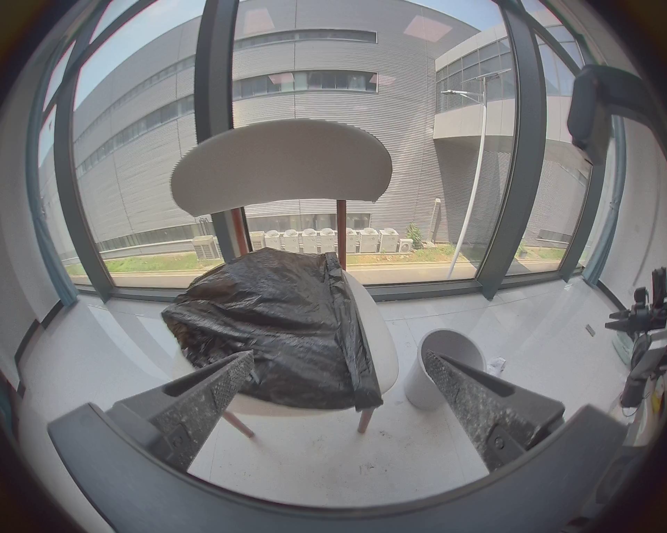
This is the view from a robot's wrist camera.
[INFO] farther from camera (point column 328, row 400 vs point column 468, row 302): Point column 468, row 302
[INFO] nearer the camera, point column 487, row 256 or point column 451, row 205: Point column 451, row 205
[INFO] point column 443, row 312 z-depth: 901 millimetres
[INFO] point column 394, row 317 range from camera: 889 millimetres
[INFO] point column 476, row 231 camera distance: 877 millimetres
